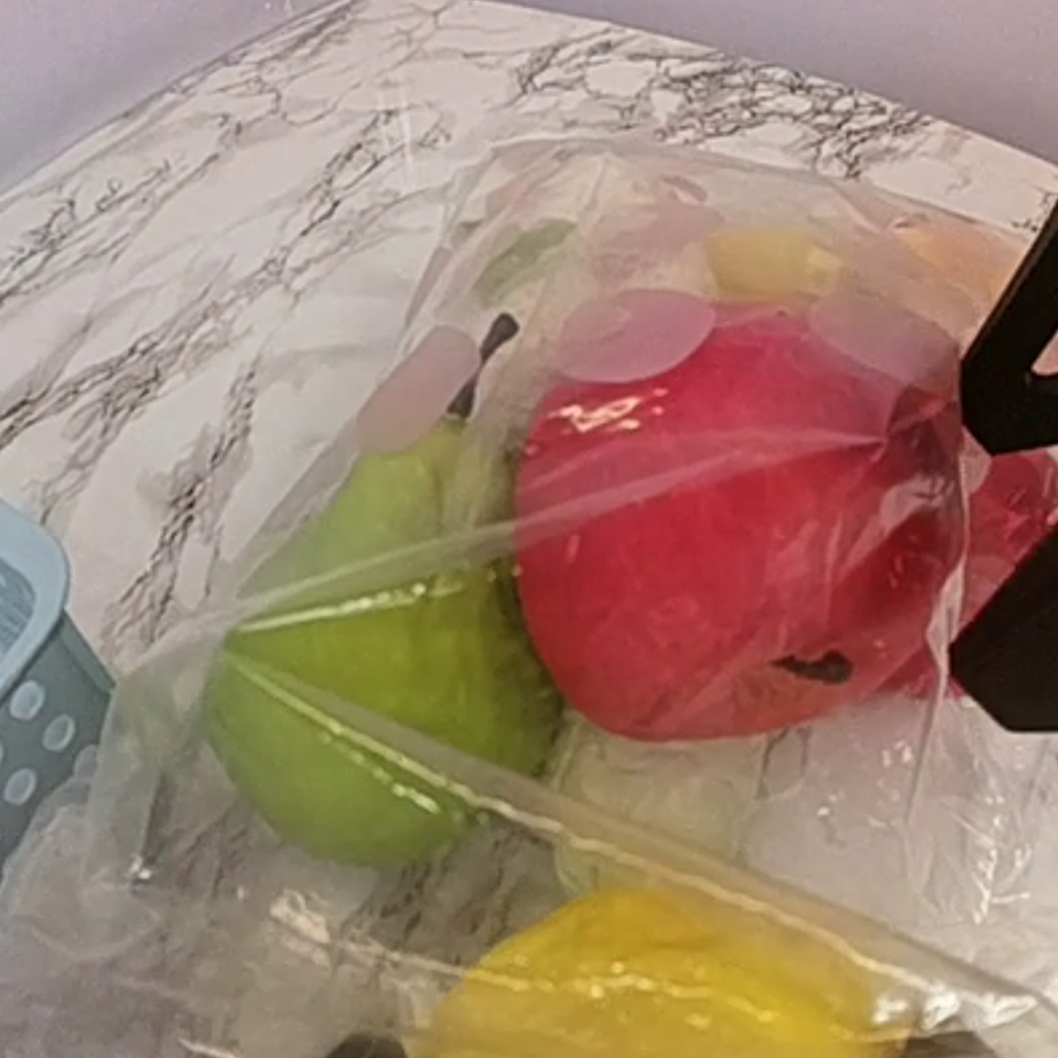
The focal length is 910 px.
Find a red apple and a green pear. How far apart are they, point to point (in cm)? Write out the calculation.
Red apple: at (740, 518), depth ≈ 11.9 cm
Green pear: at (429, 652), depth ≈ 14.4 cm
Difference across the image ≈ 5.1 cm
Depth difference = 14.4 − 11.9 = 2.5 cm
Straight-line distance = √(difference across the image² + depth difference²) = √(5.1² + 2.5²) = 5.7 cm
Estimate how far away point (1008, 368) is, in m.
0.136
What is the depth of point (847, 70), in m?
0.483
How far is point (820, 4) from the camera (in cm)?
46.5
